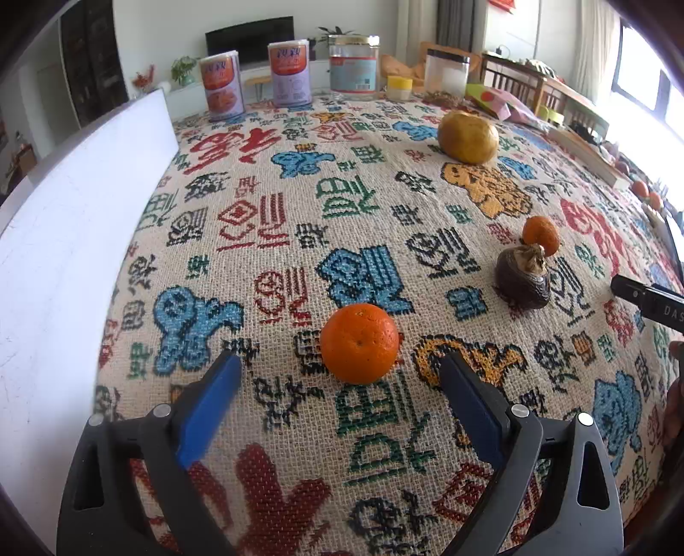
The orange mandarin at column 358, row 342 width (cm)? 3.2 cm wide.
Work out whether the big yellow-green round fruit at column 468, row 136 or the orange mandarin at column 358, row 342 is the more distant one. The big yellow-green round fruit, by depth.
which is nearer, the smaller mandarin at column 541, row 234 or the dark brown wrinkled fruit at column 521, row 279 Going with the dark brown wrinkled fruit.
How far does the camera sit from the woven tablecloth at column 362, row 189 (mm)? Its depth is about 198 mm.
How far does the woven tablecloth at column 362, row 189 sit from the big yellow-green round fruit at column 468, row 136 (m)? About 0.129 m, straight-line.
